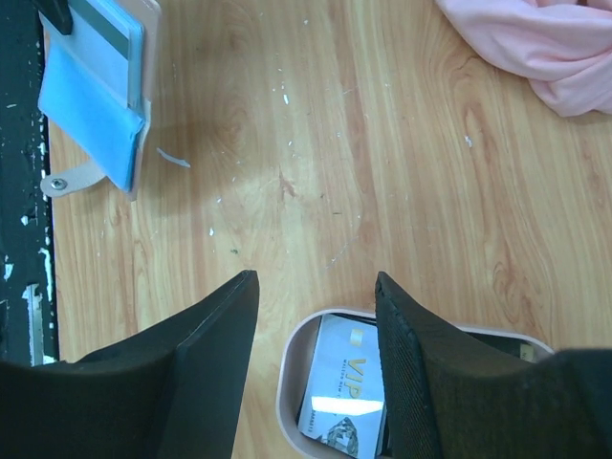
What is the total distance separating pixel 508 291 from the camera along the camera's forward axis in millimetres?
303

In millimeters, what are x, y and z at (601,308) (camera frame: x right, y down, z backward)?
(220, 59, -293)

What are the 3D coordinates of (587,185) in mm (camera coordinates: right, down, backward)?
(217, -34, -303)

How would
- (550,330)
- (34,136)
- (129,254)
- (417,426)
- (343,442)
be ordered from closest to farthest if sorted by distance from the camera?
(417,426), (343,442), (550,330), (129,254), (34,136)

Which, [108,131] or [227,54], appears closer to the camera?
[108,131]

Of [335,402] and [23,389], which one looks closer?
[23,389]

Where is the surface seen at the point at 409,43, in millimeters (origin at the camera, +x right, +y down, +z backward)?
(86, -154, -334)

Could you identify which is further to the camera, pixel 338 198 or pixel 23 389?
pixel 338 198

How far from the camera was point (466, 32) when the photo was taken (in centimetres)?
30.4

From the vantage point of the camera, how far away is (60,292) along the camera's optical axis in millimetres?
352

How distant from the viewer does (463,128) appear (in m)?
0.321

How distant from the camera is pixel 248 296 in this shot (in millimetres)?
133

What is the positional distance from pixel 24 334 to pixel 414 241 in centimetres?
32.9

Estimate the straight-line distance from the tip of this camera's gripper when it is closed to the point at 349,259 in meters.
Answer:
0.176

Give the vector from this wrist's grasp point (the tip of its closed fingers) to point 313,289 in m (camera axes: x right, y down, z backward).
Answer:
(0.004, 0.028, -0.174)

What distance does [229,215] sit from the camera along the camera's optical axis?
339mm

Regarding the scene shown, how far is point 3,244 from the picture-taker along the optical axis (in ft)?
1.191

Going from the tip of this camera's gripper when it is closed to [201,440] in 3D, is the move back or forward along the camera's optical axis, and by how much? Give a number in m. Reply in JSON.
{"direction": "back", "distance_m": 0.062}

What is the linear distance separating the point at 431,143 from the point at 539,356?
6.90 inches

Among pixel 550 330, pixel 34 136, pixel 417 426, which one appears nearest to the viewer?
pixel 417 426

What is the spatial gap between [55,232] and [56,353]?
10.0cm

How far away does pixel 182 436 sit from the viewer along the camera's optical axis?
77 mm

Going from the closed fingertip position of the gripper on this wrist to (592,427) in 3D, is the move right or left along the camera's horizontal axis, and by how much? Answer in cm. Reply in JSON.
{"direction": "right", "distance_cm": 1.9}

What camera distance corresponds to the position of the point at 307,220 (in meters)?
0.330

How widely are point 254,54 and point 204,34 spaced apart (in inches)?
1.95

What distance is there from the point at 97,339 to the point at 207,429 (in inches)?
11.65

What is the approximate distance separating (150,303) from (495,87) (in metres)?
0.329
